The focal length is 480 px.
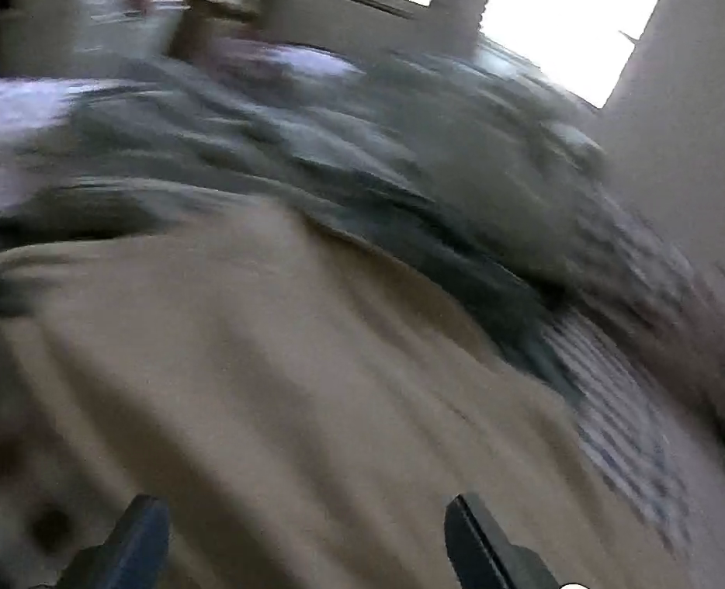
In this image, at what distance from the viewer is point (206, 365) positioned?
253 mm

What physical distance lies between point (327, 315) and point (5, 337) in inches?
8.70

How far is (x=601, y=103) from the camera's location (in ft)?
4.202

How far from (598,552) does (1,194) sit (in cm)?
56.5

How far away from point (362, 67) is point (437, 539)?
122.3 centimetres

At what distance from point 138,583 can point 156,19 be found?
157.1 cm

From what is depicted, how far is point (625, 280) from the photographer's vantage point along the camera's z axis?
86.2cm

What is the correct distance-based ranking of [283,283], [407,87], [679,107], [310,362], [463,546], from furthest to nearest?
[679,107]
[407,87]
[283,283]
[310,362]
[463,546]

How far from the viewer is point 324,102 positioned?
93.6 cm

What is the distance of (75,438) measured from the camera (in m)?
0.193

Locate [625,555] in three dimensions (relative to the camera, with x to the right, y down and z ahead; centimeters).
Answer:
(23.2, 20.6, 31.6)

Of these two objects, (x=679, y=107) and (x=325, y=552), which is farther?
(x=679, y=107)

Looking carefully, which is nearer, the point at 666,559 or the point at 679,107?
the point at 666,559

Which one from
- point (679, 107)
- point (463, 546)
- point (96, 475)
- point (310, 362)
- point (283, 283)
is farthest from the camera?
point (679, 107)

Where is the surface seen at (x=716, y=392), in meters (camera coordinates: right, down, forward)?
(0.779, 0.168, 0.814)

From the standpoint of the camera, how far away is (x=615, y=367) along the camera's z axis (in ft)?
2.498

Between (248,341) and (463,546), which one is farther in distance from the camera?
(248,341)

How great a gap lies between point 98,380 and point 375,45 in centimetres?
161.4

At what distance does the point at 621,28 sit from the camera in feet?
4.143

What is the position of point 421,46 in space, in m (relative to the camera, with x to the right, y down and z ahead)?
(0.199, -0.777, 1.342)

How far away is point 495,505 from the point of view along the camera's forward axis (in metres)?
0.259

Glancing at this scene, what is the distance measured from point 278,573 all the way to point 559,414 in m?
0.307

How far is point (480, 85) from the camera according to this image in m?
0.837
